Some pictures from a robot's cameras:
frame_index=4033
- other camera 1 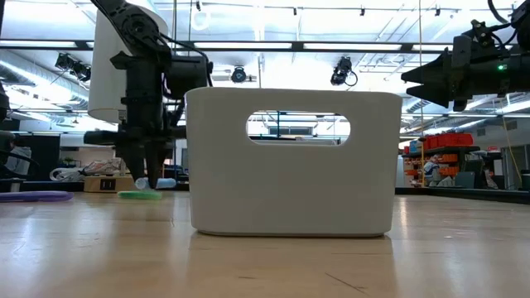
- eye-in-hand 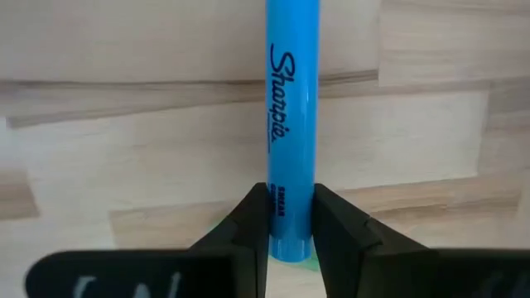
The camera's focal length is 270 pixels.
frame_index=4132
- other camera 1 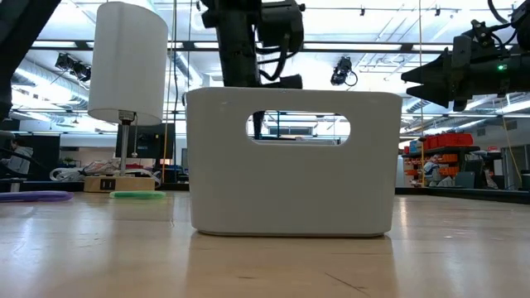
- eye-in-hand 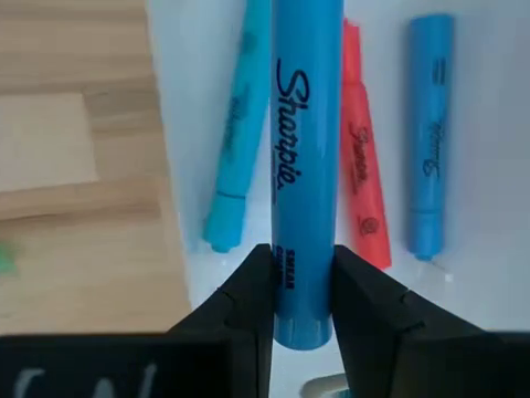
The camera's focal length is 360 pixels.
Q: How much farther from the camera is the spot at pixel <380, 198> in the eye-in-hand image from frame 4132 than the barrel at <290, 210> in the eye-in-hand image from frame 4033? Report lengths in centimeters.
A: 8.4 centimeters
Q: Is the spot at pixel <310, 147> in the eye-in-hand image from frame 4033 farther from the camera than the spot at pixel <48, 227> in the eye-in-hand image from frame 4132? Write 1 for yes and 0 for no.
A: 0
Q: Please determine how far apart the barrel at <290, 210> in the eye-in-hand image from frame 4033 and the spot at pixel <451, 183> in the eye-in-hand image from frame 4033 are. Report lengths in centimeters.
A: about 9.1 centimeters
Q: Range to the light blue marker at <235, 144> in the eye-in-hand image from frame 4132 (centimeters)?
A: about 15.9 centimeters
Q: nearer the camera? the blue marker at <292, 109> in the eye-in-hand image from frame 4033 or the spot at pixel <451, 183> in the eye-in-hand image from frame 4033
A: the blue marker at <292, 109> in the eye-in-hand image from frame 4033
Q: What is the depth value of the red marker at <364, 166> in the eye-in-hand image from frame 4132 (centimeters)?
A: about 16.8 centimeters
